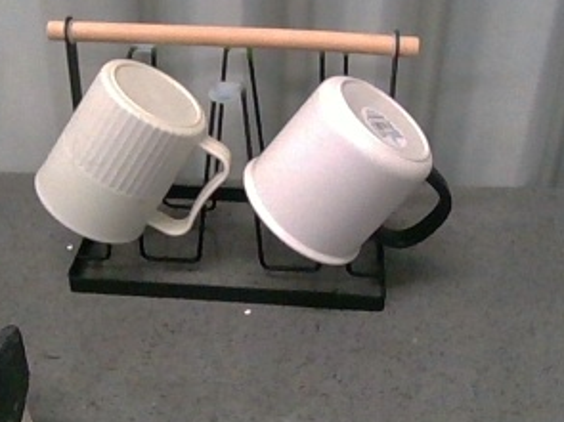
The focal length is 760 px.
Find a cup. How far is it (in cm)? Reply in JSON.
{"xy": [129, 138], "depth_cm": 46.0}
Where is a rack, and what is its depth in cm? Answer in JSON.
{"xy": [234, 262], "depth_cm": 57.7}
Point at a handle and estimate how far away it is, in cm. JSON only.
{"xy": [174, 228], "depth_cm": 52.5}
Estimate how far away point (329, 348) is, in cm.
50.3
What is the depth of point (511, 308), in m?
0.541
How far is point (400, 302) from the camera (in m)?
0.546
